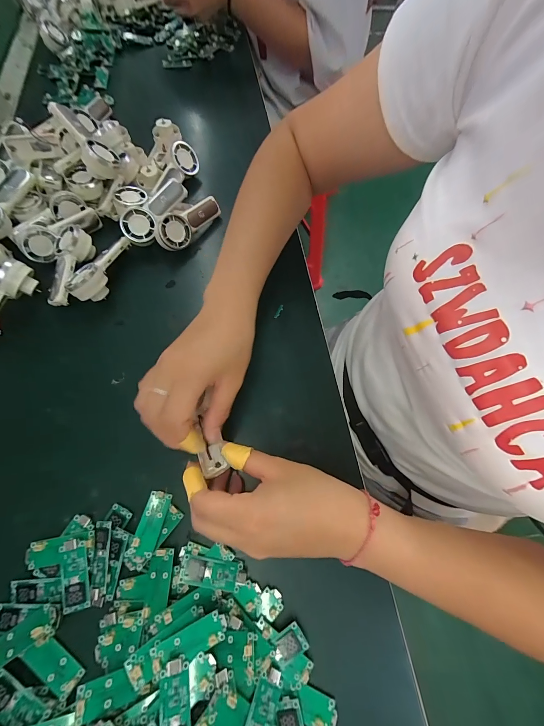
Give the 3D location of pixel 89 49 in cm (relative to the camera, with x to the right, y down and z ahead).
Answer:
(-31.5, -54.2, 50.4)

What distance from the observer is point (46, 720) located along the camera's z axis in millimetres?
193

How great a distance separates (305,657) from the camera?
0.214 meters

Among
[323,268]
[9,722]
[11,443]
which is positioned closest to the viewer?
[9,722]

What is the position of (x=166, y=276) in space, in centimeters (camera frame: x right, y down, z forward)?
(-12.5, -10.2, 34.7)

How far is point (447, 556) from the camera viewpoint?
0.204m

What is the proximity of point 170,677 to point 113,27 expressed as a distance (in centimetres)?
93.0

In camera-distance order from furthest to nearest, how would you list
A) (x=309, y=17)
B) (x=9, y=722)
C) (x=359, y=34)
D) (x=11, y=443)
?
(x=359, y=34)
(x=309, y=17)
(x=11, y=443)
(x=9, y=722)

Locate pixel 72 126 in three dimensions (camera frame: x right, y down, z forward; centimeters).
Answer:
(-22.7, -26.9, 33.2)

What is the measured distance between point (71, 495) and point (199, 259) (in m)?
0.281

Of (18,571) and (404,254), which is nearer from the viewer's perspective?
(404,254)

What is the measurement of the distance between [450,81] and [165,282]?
0.975 ft

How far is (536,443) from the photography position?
0.476 feet

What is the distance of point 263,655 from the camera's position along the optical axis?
0.210 metres

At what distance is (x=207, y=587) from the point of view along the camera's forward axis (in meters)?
0.224

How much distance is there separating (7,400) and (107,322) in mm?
120

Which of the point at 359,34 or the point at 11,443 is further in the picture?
the point at 359,34

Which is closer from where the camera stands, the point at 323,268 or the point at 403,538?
the point at 403,538

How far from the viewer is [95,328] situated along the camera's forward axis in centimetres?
32.2

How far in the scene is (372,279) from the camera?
1.260 metres

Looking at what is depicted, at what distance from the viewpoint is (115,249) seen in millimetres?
333

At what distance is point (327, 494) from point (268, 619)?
0.371 feet

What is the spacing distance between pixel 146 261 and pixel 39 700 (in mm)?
388
